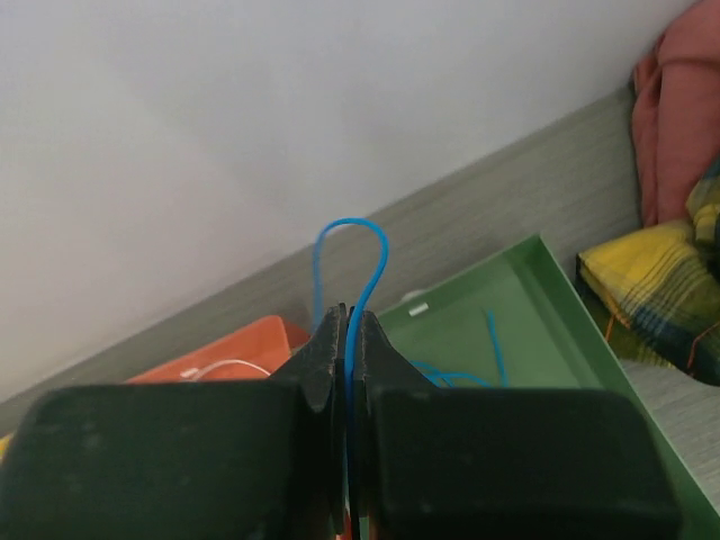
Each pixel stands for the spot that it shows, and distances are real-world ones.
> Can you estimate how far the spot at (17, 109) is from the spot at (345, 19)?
0.151 m
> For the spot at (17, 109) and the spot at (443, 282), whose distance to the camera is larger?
the spot at (443, 282)
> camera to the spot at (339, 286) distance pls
0.373 m
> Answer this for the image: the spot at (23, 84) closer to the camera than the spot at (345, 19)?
yes
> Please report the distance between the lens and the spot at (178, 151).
0.241 m
